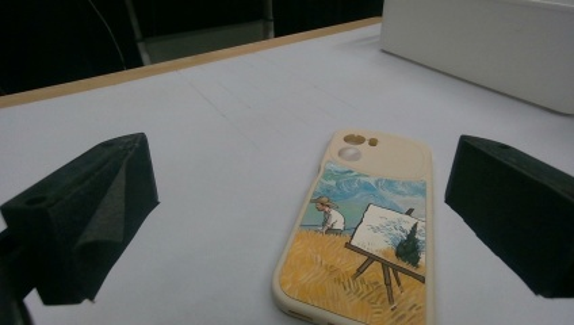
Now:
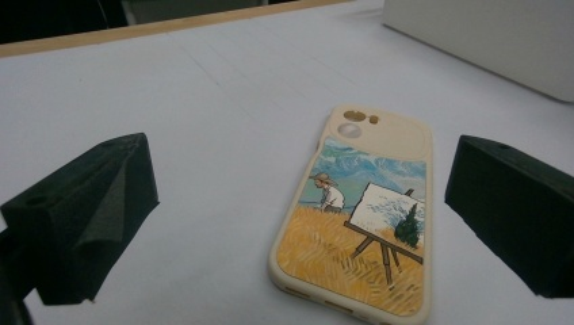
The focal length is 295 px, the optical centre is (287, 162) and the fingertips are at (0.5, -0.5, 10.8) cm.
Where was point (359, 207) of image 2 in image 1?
[359, 228]
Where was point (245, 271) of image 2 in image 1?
[249, 295]
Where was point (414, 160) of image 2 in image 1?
[414, 179]
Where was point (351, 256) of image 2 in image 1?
[352, 277]
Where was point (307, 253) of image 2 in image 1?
[309, 276]
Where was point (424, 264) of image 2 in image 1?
[426, 283]
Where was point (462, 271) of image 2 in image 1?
[467, 289]
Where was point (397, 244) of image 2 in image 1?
[398, 263]
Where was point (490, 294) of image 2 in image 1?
[497, 313]
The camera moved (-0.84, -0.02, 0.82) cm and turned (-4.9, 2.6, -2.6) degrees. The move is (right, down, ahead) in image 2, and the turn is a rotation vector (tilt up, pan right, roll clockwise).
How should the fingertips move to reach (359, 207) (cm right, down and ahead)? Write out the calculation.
In image 1: (359, 228)
Lens distortion: small
With the camera's turn undone = (359, 228) rotated by (4.9, -2.6, 2.6) degrees = (342, 204)
Shift in x = 342 − 359 = -17 px
Pixels from centre = 342 − 287 = 55 px
Depth = (focal length × move right − pixels from centre × move ahead) / shift = (295 × (-0.84) − 55 × 0.82) / (-17) = (-247.8 − 45.1) / (-17) = -292.9 / (-17) = 17.2 cm
Right of the camera = (x − centre x) × depth / focal length = (359 − 287) × 17.2 / 295 = 4.2 cm
Down from the camera = (y − centre y) × depth / focal length = (207 − 162) × 17.2 / 295 = 2.6 cm
Offset = (right, down, depth) − fingertips = (4.2, 2.6, 17.2) − (0.5, -0.5, 10.8) = (3.7, 3.1, 6.4) cm
Between the fingers? no
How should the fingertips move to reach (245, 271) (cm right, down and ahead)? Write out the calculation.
In image 1: (249, 295)
Lens distortion: small
With the camera's turn undone = (249, 295) rotated by (4.9, -2.6, 2.6) degrees = (232, 264)
Shift in x = 232 − 245 = -13 px
Pixels from centre = 232 − 287 = -55 px
Depth = (focal length × move right − pixels from centre × move ahead) / shift = (295 × (-0.84) − (-55) × 0.82) / (-13) = (-247.8 − (-45.1)) / (-13) = -202.7 / (-13) = 15.6 cm
Right of the camera = (x − centre x) × depth / focal length = (245 − 287) × 15.6 / 295 = -2.2 cm
Down from the camera = (y − centre y) × depth / focal length = (271 − 162) × 15.6 / 295 = 5.8 cm
Offset = (right, down, depth) − fingertips = (-2.2, 5.8, 15.6) − (0.5, -0.5, 10.8) = (-2.7, 6.3, 4.8) cm
Between the fingers? no
